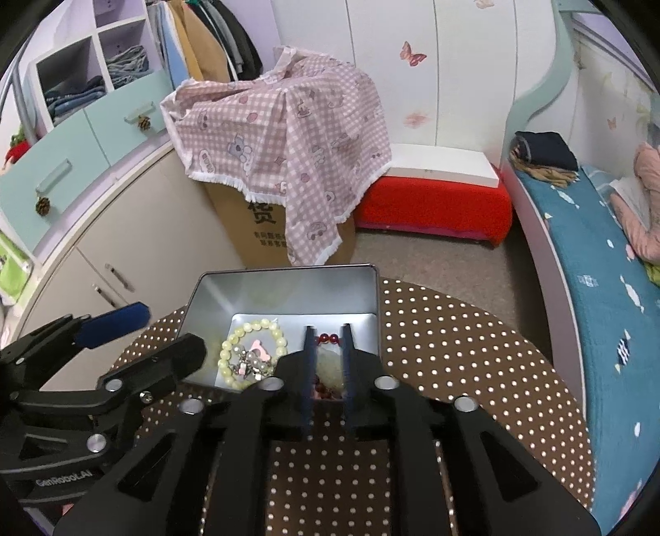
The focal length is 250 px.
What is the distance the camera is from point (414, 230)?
1179 millimetres

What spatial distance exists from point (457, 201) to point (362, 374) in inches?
44.05

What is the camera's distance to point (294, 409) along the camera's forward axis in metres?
0.07

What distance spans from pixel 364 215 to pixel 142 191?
95.4 cm

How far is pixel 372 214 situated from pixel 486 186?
22.13 inches

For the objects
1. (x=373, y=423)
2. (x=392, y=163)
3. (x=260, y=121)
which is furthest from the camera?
(x=392, y=163)

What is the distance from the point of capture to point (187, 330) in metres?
0.17

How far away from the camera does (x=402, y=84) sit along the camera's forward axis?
0.94m

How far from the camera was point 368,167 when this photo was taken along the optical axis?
982 mm

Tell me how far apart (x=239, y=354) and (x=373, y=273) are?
0.14m

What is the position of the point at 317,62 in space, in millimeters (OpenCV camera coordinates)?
(-33, -895, 797)

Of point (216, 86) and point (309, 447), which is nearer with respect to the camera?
point (309, 447)

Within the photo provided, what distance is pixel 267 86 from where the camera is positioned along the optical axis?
61.6 centimetres

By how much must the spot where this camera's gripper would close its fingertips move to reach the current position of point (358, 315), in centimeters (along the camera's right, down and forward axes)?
(2.8, -0.1, 9.5)

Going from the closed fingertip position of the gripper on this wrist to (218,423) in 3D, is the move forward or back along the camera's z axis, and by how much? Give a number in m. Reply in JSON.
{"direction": "back", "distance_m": 0.065}

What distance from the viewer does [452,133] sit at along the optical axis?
3.435 ft

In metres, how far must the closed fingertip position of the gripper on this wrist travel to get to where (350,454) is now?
0.10

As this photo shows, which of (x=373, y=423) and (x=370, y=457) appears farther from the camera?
(x=370, y=457)

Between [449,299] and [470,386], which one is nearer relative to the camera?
[470,386]

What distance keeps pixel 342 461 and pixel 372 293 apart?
0.13m

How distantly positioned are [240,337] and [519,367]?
0.26 metres

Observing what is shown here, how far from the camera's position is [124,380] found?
0.217ft

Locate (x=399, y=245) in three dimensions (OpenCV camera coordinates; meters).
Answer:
(0.369, -0.150, 1.236)

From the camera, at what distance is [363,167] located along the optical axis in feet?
3.15

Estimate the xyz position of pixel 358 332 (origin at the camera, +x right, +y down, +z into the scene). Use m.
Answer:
(0.028, 0.050, 0.215)

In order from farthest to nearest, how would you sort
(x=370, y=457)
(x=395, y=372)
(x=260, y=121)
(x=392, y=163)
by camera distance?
(x=392, y=163), (x=260, y=121), (x=395, y=372), (x=370, y=457)

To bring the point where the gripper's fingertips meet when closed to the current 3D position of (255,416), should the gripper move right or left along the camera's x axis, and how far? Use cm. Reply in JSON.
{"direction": "left", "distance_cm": 2.1}
